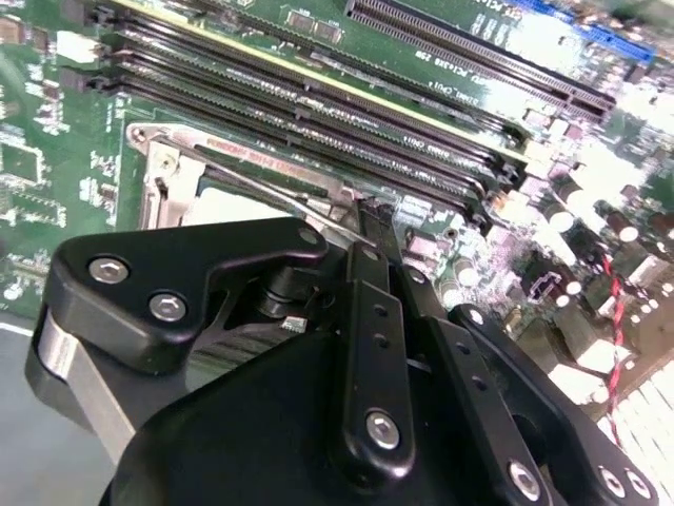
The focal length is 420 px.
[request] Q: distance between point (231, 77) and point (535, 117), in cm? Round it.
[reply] I'd say 10 cm.
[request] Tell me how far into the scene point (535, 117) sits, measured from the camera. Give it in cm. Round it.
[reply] Its depth is about 14 cm.
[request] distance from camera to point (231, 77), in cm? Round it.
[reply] Its depth is about 14 cm.
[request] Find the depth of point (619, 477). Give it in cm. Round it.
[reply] Close to 8 cm.
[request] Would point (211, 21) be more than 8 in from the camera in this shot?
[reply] No
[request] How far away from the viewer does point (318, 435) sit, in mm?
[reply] It's about 66 mm away.
